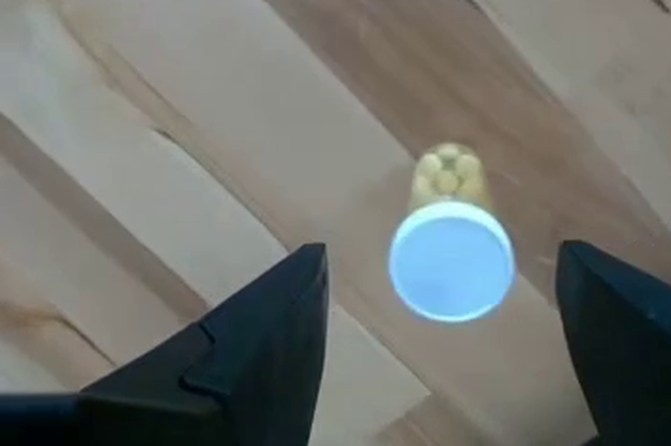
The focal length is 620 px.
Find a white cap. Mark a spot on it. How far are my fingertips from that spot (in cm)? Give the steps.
Where the fingertips would meet: pixel (453, 266), depth ≈ 10.9 cm
White cap: pixel (450, 246), depth ≈ 13.0 cm
Ahead = object depth - fingertip depth = 13.0 - 10.9 = 2.1 cm
Right of the fingertips ≈ 0.1 cm
Down from the fingertips ≈ -0.1 cm
Distance = sqrt(ahead^2 + right^2 + down^2) = sqrt(2.1^2 + 0.1^2 + (-0.1)^2) = 2.1 cm
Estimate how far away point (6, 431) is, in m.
0.035
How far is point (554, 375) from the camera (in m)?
0.212
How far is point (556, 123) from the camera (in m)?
0.185
